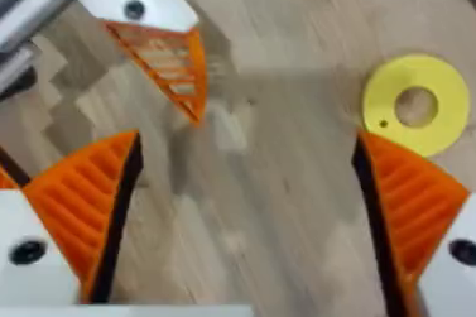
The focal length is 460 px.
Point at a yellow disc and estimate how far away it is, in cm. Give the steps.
Location: (416, 70)
Edges: (370, 78), (466, 123)
Span in the image = sqrt((466 - 370)^2 + (123 - 78)^2) = 106 px
True span ≈ 9.0 cm
Distance = focal length * true span / span in the image = 460 * 9.0 / 106 = 39.1 cm
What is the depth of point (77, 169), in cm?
15.4
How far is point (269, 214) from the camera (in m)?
0.423
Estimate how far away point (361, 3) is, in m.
0.397
